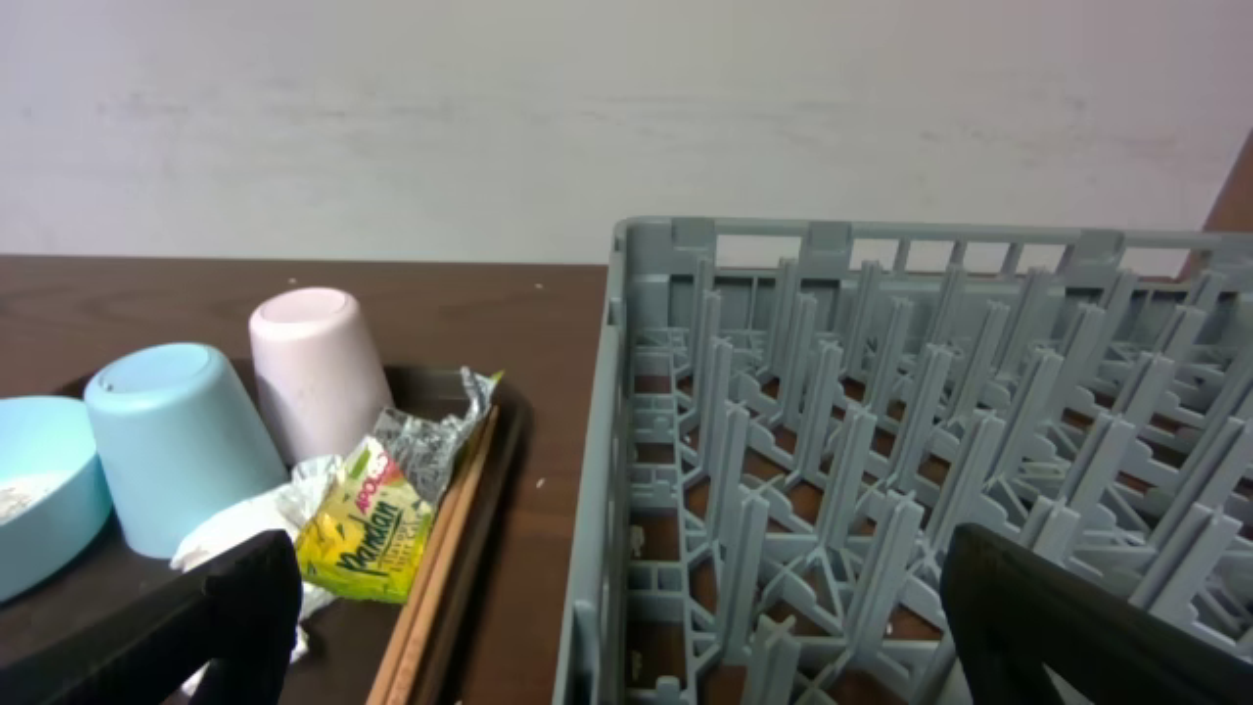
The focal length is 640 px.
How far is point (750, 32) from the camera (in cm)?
51.4
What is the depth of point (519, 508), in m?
0.339
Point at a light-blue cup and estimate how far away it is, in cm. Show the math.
Position in the image: (188, 457)
Edge pixels: (128, 355), (211, 514)
Size in the image = sqrt((211 - 128)^2 + (514 - 355)^2) = 179 px
Actual size ≈ 8.4 cm
Distance = focal length * actual size / size in the image = 640 * 8.4 / 179 = 30.0 cm
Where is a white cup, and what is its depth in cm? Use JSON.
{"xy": [324, 394], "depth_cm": 33.6}
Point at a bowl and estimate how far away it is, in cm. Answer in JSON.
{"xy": [53, 517], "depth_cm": 27.5}
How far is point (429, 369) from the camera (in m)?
0.429
